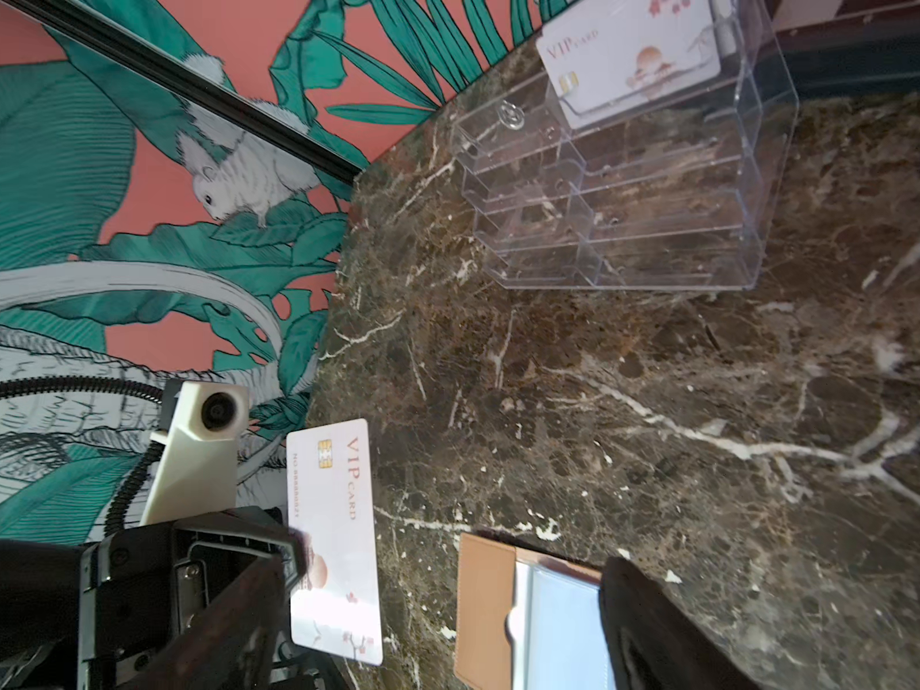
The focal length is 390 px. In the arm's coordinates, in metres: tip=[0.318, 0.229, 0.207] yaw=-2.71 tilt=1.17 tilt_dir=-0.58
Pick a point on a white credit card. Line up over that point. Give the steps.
White credit card: pixel (336, 600)
Going straight down, the gripper lands at: (717, 558)
Gap right in the image ~ -0.087 m
Gap up in the image ~ -0.012 m
Image right, in the arm's axes = (cos(yaw), sin(yaw)) = (cos(-2.71), sin(-2.71)) = (-0.908, -0.418)
Image up, in the arm's axes = (-sin(yaw), cos(yaw)) = (0.418, -0.908)
Move = gap right * image right + gap up * image up = -0.087 * (-0.908, -0.418) + (-0.012) * (0.418, -0.908) = (0.074, 0.047) m
New position = tip + move = (0.318, 0.229) + (0.074, 0.047) = (0.392, 0.276) m
Length of the move = sqrt(0.074**2 + 0.047**2) = 0.088 m
Lined up to begin with (within 0.02 m)? 0.088 >= 0.02, so no
